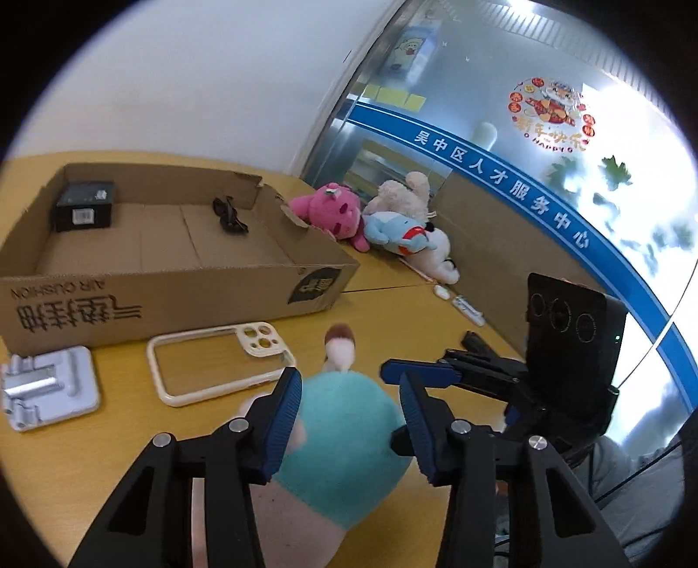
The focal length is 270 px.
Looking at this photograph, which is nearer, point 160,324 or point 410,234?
point 160,324

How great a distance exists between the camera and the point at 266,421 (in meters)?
0.08

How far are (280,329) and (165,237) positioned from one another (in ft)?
0.76

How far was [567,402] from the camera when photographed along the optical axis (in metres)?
0.12

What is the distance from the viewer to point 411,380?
108 millimetres

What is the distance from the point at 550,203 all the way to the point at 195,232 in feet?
2.78

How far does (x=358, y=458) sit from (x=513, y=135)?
0.90 metres

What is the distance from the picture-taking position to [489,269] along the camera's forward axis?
2.353 ft

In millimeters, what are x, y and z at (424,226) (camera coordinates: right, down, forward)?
(200, -206, 688)

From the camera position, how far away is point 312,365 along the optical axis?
0.967 ft

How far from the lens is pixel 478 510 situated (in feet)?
0.14

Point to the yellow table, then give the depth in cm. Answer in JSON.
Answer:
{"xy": [393, 306], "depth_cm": 51.0}

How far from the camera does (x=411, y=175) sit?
732 mm

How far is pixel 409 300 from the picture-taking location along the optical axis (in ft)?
1.86

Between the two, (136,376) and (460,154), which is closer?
(136,376)

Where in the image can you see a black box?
(83, 206)

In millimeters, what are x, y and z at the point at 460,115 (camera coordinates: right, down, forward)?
(365, -627, 682)

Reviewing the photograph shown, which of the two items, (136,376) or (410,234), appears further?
(410,234)

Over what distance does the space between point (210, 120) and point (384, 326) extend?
0.89 metres
